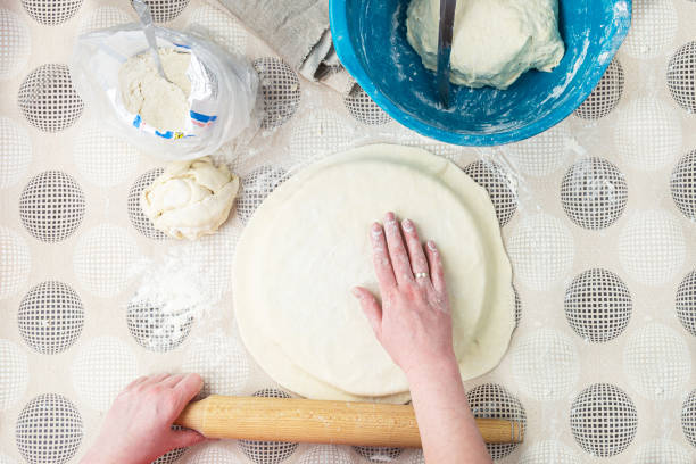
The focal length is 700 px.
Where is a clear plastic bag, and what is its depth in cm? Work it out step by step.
Location: (205, 97)
Edges: (71, 63), (257, 115)
Size in the image = sqrt((257 - 71)^2 + (115 - 63)^2) = 193 px
Real size: about 21.4 cm
Depth = focal length * real size / size in the image = 700 * 21.4 / 193 = 77.6 cm
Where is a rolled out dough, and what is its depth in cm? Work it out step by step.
Location: (338, 258)
Edges: (238, 317), (497, 222)
Size in the image = sqrt((497 - 238)^2 + (317 - 222)^2) = 276 px
Real size: about 31.8 cm
Depth = focal length * real size / size in the image = 700 * 31.8 / 276 = 80.7 cm
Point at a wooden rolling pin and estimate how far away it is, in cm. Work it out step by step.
Location: (321, 422)
Edges: (181, 415), (522, 432)
Size in the image = sqrt((522 - 181)^2 + (432 - 415)^2) = 341 px
Real size: about 37.9 cm
Depth = focal length * real size / size in the image = 700 * 37.9 / 341 = 77.8 cm
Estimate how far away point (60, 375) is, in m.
0.826
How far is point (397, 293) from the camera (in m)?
0.774
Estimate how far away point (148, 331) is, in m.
0.831
